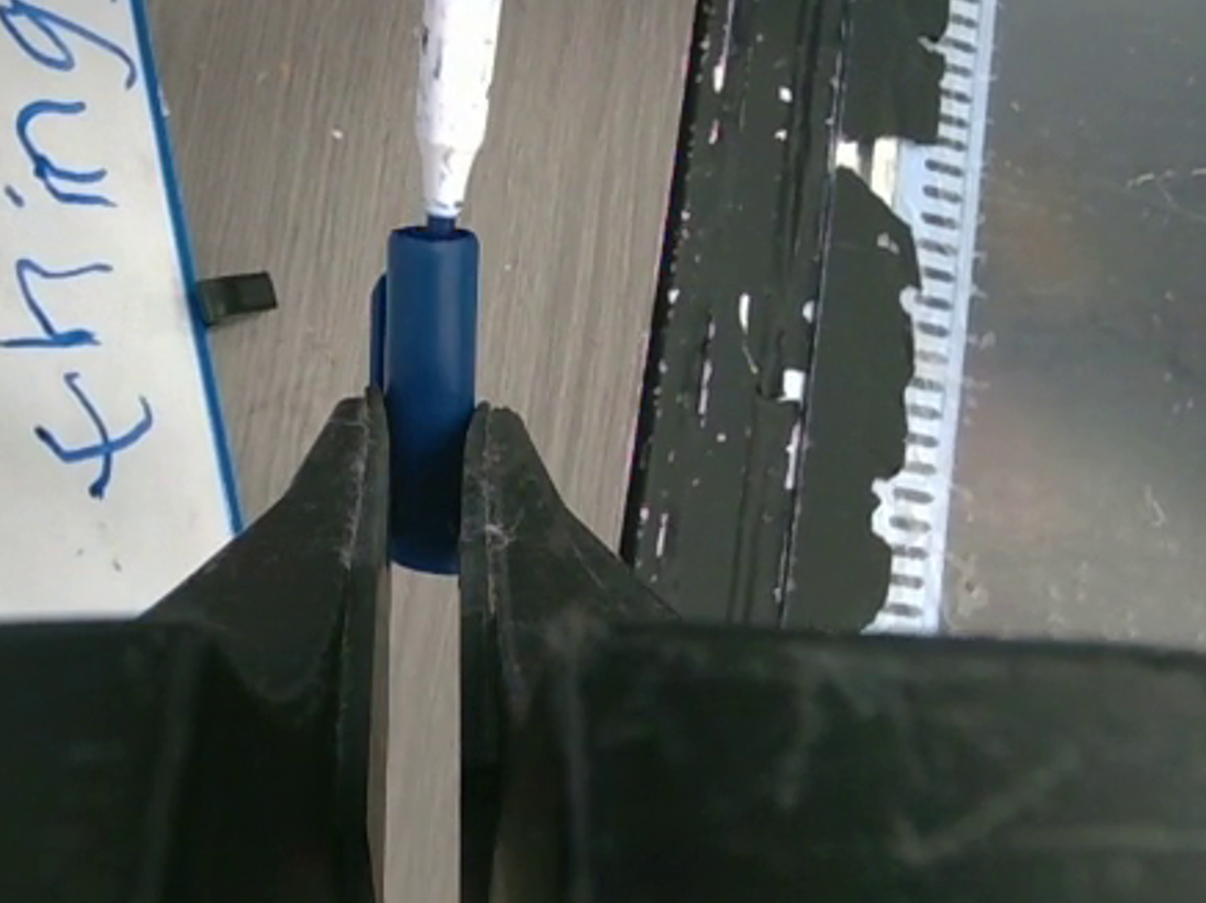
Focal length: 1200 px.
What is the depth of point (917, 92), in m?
0.484
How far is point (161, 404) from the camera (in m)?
0.360
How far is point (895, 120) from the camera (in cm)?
48.0
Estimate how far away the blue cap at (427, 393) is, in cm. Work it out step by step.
Actual span ≈ 1.0 cm
Opposite edges: (384, 392), (472, 396)
Span in the image = √((472 − 384)² + (396 − 392)²) = 88 px
Depth = focal length × actual span / span in the image = 1200 × 1.0 / 88 = 13.6 cm
